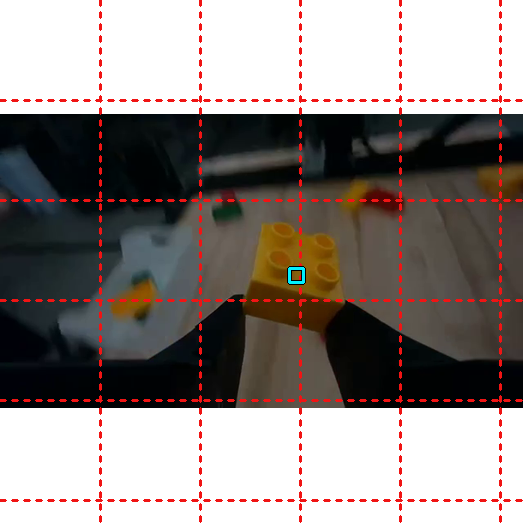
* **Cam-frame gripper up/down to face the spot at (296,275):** up
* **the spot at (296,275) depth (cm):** 9
